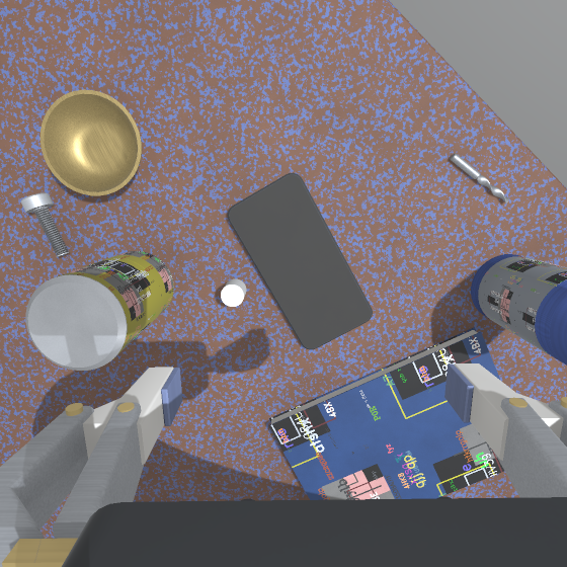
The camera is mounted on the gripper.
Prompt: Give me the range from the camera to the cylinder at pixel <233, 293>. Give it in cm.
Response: 35.2cm

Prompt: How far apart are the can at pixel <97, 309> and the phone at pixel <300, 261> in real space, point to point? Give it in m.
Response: 0.176m

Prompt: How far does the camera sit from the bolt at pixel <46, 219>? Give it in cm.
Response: 34.7cm

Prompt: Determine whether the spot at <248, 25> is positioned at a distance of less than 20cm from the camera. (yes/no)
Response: no

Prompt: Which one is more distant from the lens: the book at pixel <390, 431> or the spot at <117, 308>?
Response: the book at pixel <390, 431>

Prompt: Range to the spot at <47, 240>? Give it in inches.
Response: 14.4in

